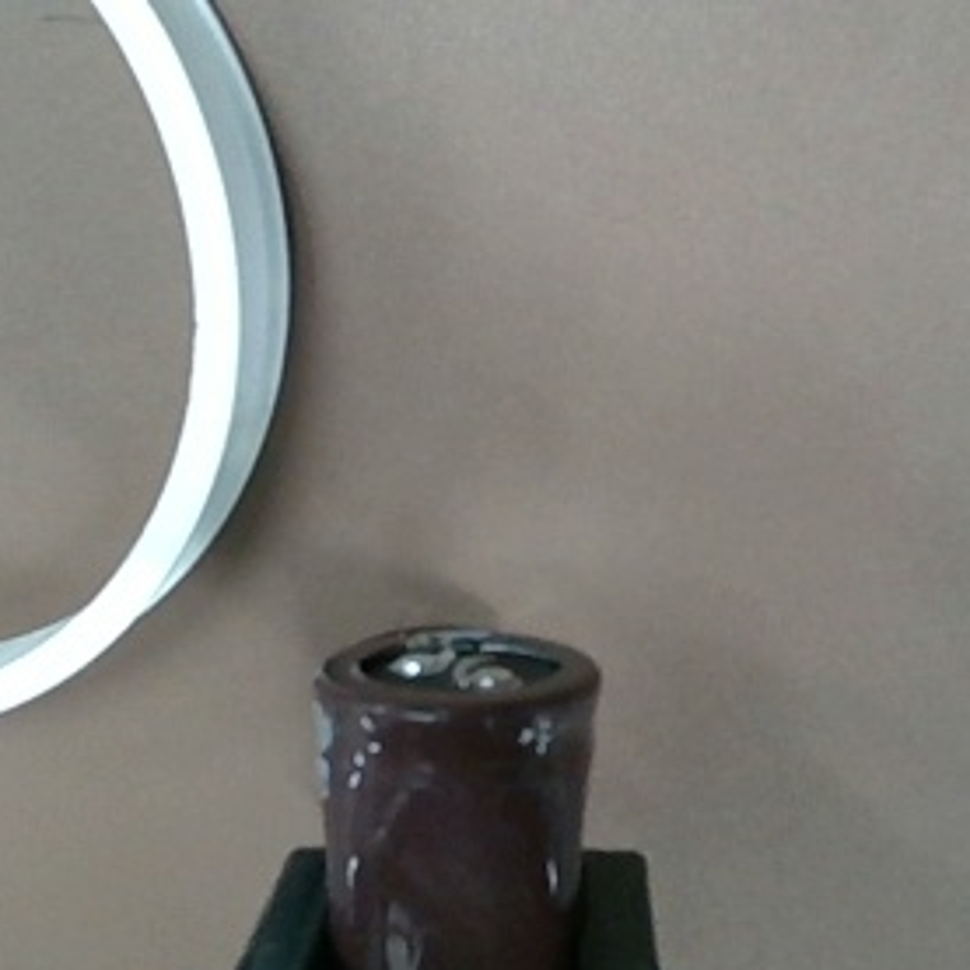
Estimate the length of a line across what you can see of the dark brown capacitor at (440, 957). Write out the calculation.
True size ≈ 2.4 cm
Opposite edges: (341, 957), (576, 957)
Size in the image = 576 − 341 = 235 px
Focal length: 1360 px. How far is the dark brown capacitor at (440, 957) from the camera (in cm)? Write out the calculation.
Distance from the camera = focal length × true size / size in the image = 1360 × 2.4 / 235 = 13.9 cm
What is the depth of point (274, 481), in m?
0.241
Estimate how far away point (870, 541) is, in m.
0.228
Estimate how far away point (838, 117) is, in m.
0.212
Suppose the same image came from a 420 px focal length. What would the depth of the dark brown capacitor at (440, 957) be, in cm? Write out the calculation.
Distance from the camera = focal length × true size / size in the image = 420 × 2.4 / 235 = 4.3 cm
